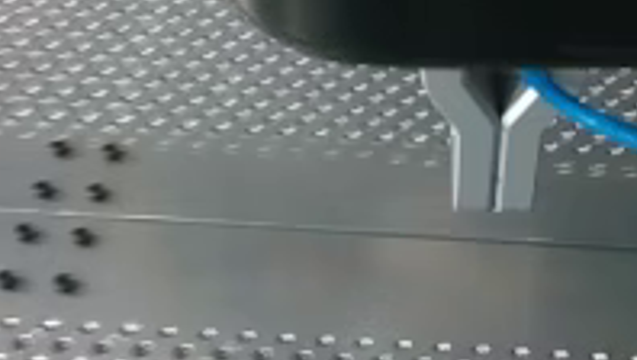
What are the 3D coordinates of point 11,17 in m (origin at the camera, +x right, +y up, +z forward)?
(-0.201, 0.108, 0.669)

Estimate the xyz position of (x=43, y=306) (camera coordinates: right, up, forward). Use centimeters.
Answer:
(-14.0, -6.5, 52.6)

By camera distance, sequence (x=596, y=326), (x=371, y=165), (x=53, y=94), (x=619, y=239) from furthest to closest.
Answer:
(x=53, y=94) → (x=371, y=165) → (x=619, y=239) → (x=596, y=326)

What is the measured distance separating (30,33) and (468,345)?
1.168 feet

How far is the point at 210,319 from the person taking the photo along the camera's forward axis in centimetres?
51.5

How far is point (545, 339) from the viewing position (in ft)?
1.636

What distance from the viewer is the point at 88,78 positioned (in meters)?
0.630

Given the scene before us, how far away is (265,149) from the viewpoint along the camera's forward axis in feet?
1.928

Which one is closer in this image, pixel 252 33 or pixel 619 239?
pixel 619 239

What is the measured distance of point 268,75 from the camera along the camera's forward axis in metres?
0.626

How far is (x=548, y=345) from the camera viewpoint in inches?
19.52

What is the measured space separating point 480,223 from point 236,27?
0.728 feet

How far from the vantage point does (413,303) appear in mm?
515

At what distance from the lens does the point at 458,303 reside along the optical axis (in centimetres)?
51.4

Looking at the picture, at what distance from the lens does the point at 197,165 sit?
58.1 cm

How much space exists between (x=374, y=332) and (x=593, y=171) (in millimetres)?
168

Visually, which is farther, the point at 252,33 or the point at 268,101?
the point at 252,33

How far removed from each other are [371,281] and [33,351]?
0.172 meters

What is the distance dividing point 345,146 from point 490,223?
0.101m

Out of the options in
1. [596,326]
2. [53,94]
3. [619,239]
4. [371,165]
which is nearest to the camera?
[596,326]

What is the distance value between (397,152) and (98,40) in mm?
216

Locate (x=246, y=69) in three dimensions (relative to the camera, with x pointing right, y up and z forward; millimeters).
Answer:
(-46, 71, 630)

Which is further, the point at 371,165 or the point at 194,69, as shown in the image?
the point at 194,69
